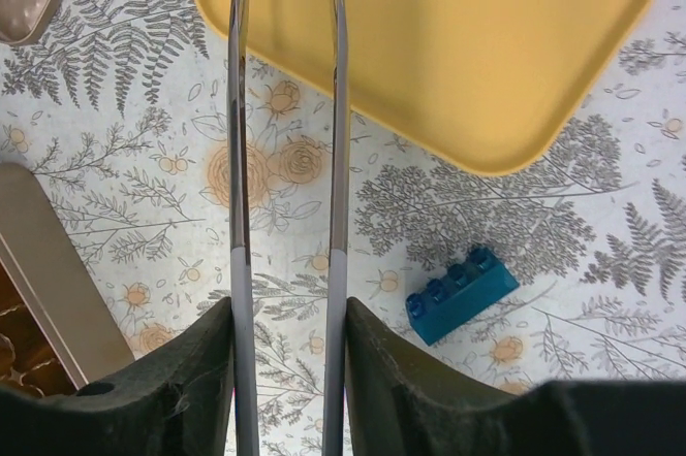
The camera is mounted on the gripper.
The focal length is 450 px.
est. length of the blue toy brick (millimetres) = 62
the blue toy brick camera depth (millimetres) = 260
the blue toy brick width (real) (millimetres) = 31
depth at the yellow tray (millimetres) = 248
